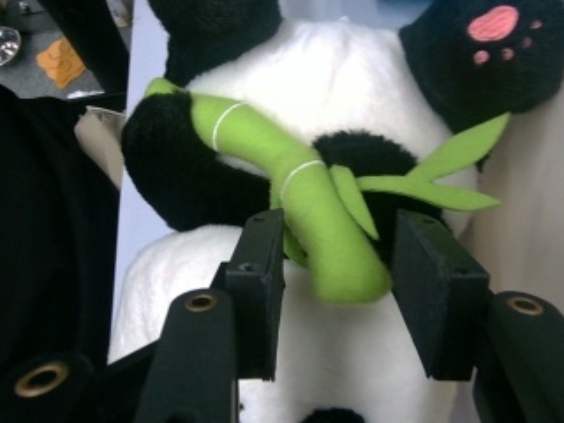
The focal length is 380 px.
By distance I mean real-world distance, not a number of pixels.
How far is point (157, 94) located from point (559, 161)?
139 mm

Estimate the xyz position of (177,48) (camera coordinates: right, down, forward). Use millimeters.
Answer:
(-40, -62, 148)

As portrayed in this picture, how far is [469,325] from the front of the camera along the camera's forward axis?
0.228 feet

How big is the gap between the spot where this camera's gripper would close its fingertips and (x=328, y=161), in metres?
0.023

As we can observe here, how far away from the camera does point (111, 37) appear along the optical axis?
45.2 centimetres

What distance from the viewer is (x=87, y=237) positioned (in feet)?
1.057

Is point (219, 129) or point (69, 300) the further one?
point (69, 300)

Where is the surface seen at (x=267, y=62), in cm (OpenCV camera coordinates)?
(-0.5, -5.6, 14.4)

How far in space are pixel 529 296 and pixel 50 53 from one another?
4.579ft

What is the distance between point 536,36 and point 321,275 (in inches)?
3.85

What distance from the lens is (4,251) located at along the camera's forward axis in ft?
0.930

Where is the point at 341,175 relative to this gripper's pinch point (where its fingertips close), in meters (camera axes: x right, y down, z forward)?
(0.003, -0.017, -0.001)

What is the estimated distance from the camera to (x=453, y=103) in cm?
13.0

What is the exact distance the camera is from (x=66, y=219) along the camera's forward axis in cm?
31.7

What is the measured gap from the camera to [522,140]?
0.141 m

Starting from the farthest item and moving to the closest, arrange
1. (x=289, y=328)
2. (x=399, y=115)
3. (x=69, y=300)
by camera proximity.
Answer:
1. (x=69, y=300)
2. (x=399, y=115)
3. (x=289, y=328)

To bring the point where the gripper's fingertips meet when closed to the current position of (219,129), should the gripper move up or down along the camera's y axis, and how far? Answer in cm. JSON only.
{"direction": "up", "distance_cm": 3.4}

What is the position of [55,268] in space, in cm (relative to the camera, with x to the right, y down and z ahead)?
(-17.3, 4.4, 30.2)

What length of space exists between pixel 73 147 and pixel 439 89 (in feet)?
1.082

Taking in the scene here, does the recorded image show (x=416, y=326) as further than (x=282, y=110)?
No

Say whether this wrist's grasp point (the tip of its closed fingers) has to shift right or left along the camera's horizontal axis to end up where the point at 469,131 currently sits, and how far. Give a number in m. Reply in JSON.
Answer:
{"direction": "right", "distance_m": 0.043}

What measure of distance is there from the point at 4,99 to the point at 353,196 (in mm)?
364

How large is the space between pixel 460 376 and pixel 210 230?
0.306 ft

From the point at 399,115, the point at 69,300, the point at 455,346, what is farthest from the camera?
the point at 69,300

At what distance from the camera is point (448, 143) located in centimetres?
11.3

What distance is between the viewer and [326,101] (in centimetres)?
13.1

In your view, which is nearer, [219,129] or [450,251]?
[450,251]
